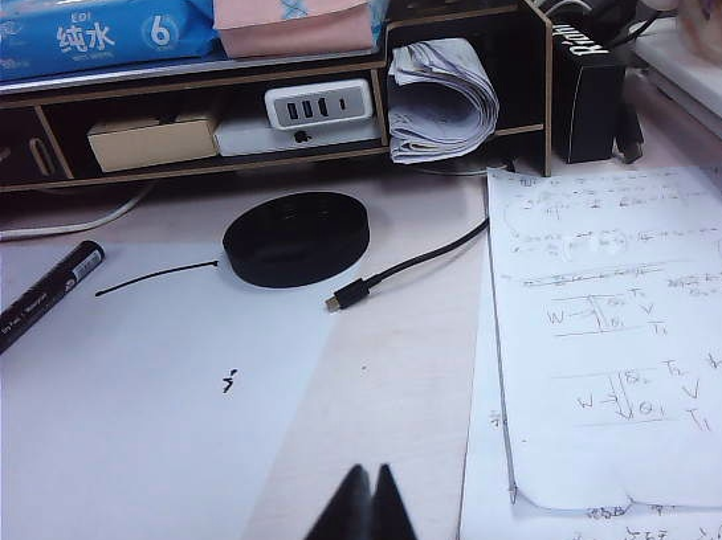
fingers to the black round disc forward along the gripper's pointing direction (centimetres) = 30.3
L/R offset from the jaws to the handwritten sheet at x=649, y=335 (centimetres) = right by 11.9
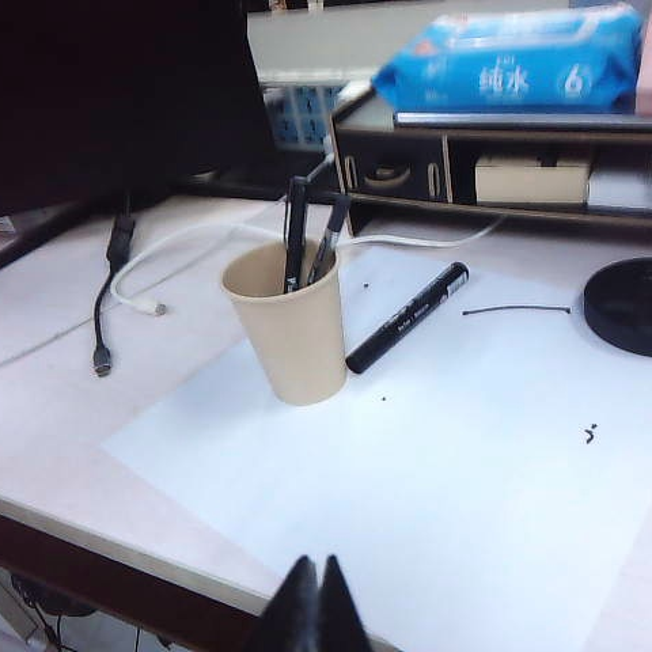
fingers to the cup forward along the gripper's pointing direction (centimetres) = 25.0
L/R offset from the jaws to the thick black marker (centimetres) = right by 2.1
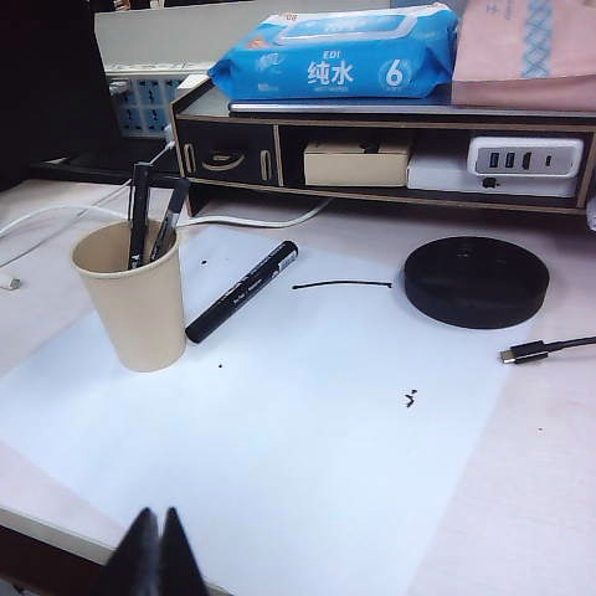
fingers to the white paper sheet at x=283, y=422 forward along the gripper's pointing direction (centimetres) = 19.9
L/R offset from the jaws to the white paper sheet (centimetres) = right by 4.7
